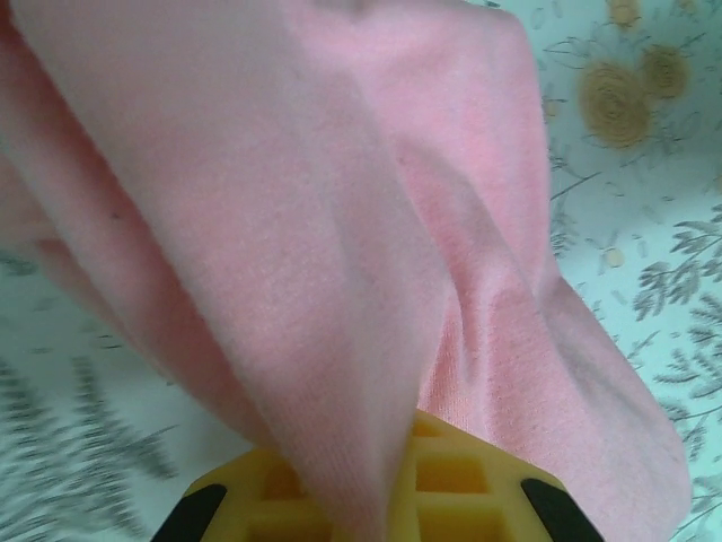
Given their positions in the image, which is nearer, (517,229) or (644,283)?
(517,229)

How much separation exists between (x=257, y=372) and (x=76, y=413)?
0.11m

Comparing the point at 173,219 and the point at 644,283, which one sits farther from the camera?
the point at 644,283

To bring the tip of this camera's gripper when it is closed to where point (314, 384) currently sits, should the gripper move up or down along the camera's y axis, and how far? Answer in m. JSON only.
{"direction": "up", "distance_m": 0.018}

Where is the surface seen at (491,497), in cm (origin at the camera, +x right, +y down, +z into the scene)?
(1.8, 3.1, 6.1)

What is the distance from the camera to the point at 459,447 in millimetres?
74

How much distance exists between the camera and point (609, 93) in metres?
0.22

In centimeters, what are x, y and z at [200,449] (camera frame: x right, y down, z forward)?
(-5.6, 6.0, 14.8)

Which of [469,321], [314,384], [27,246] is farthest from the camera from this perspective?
[27,246]

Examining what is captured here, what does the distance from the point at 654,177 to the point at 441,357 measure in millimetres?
184

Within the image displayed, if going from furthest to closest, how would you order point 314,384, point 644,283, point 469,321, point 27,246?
point 644,283 > point 27,246 > point 469,321 > point 314,384

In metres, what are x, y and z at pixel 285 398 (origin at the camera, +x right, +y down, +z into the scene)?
(-0.011, 0.018, 0.064)

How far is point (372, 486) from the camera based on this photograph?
6.3 centimetres

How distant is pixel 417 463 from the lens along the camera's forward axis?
7.1 cm

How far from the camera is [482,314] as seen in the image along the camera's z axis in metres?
0.11

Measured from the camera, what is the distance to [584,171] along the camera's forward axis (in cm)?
20.7

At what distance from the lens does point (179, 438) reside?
14.6 centimetres

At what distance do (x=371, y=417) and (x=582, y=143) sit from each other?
0.19 m

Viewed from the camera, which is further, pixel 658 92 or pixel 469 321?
pixel 658 92

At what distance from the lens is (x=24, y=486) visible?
0.438 ft

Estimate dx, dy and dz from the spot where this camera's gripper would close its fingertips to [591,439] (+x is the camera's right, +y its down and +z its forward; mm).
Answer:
(59, 11, 24)

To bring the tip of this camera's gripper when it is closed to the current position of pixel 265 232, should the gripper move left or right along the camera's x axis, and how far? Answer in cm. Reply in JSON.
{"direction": "left", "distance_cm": 1.8}

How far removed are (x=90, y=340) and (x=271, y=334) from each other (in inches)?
4.33

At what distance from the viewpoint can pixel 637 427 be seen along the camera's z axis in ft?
0.43

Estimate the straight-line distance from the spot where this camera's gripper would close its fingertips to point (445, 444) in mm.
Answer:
23

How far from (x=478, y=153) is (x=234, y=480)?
0.364 ft

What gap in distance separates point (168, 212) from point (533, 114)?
12.2 centimetres
